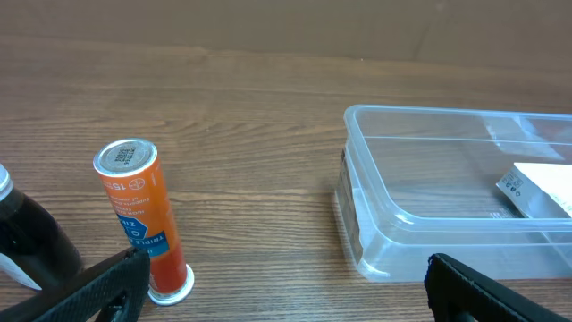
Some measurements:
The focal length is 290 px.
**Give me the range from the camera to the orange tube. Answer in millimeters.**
about 146 mm

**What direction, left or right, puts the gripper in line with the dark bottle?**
left

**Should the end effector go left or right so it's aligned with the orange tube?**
left

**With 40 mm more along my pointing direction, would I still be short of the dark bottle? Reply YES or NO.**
YES

